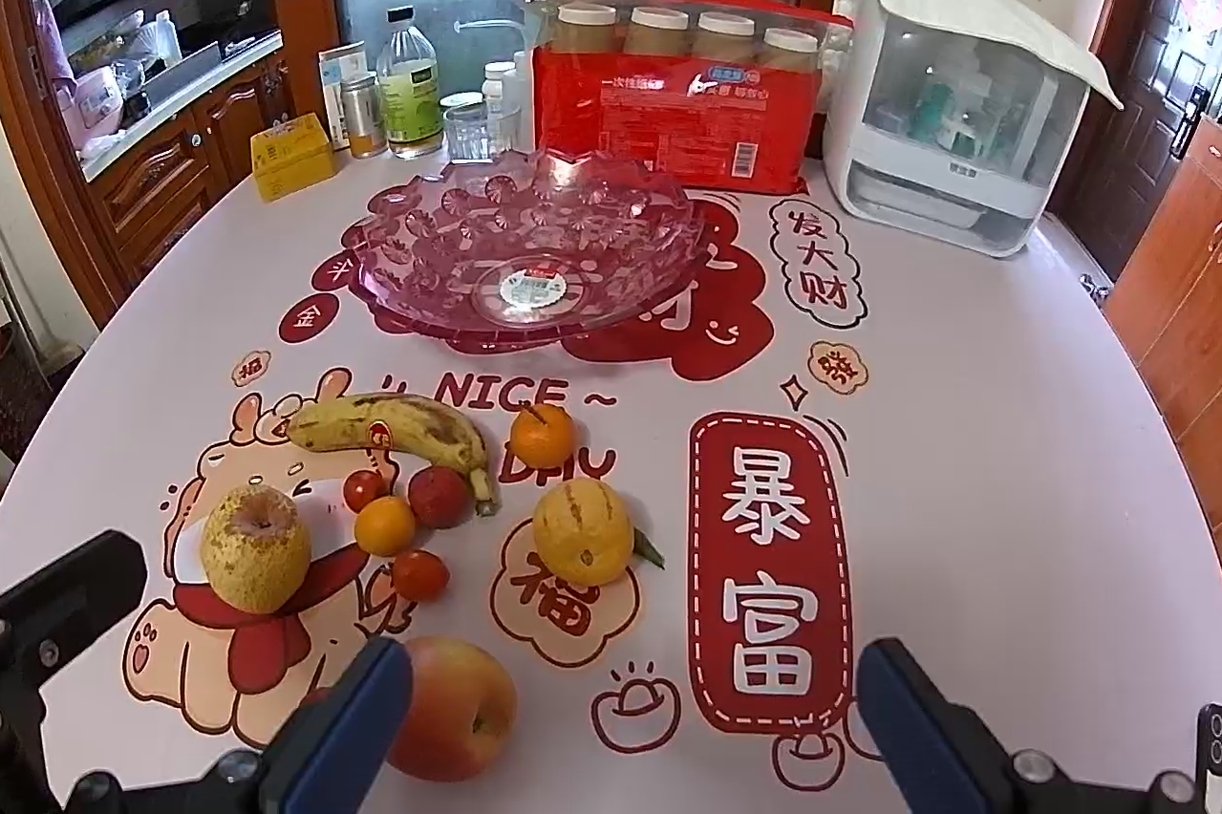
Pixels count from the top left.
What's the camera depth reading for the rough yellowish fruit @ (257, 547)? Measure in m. 0.249 m
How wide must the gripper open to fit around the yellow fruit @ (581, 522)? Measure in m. 0.048 m
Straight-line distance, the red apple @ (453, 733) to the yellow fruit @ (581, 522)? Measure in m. 0.113 m
